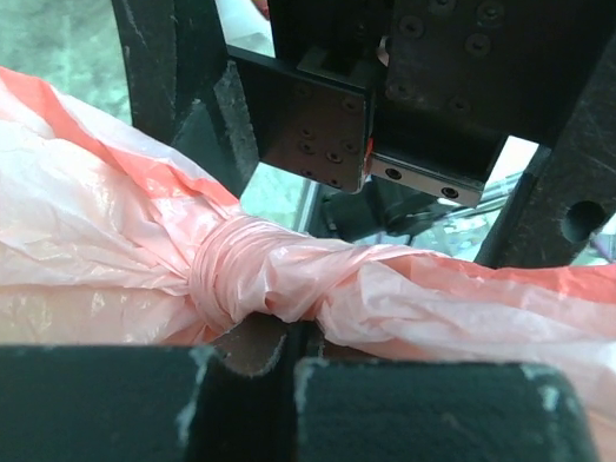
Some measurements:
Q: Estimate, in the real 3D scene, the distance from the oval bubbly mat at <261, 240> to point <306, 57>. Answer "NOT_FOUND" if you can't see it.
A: NOT_FOUND
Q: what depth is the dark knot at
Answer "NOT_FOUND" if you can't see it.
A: NOT_FOUND
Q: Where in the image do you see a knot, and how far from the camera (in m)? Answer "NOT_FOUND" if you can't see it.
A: <243, 272>, 0.102 m
